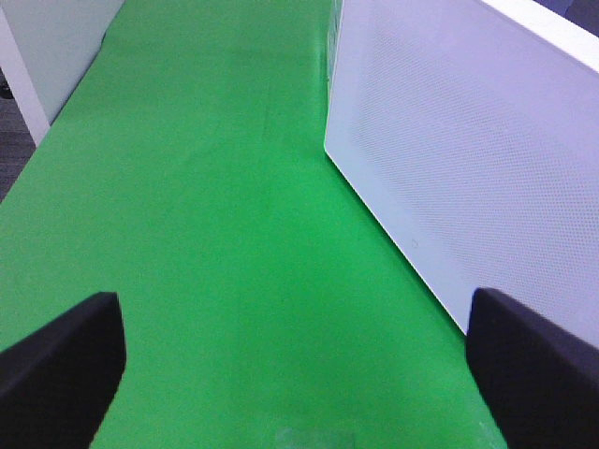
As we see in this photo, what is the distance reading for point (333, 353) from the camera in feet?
1.21

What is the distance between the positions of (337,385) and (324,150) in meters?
0.27

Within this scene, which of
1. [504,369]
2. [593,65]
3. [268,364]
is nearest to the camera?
[504,369]

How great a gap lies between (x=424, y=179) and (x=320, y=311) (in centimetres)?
14.0

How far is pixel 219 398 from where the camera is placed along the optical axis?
1.116ft

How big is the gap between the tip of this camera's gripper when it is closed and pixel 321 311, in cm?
27.9

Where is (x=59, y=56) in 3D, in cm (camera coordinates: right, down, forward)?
(-29.1, -18.0, 57.0)

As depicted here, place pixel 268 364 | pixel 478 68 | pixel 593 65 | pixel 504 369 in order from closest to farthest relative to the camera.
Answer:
pixel 504 369 → pixel 593 65 → pixel 478 68 → pixel 268 364

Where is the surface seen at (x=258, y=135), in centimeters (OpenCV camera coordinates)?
(-4.6, -8.2, 54.7)

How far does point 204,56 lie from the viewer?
66.0 cm

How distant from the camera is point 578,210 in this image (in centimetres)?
25.8

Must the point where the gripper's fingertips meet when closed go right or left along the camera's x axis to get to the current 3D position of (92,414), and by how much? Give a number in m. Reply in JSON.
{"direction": "left", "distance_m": 0.045}

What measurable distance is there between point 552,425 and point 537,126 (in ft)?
0.71

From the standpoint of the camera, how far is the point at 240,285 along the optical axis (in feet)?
1.33

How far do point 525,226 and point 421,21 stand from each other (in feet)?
0.52

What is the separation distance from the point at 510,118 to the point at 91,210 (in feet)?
1.24

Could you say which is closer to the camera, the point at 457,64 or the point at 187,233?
the point at 457,64

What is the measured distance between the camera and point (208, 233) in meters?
0.44

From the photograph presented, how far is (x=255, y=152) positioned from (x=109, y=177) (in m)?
0.16

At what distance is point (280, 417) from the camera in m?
0.33

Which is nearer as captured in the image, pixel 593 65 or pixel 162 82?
pixel 593 65

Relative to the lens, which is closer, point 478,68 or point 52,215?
point 478,68

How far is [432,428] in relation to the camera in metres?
0.33

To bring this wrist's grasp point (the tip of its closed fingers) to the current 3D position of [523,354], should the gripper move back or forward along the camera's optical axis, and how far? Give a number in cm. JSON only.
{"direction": "back", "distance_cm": 2.4}

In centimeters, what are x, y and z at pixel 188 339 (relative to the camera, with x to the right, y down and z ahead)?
(-8.7, 10.8, 37.0)

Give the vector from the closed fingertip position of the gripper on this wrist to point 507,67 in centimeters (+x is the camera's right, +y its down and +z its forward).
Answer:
(12.3, -11.2, 15.3)

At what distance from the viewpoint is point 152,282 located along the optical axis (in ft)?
1.32
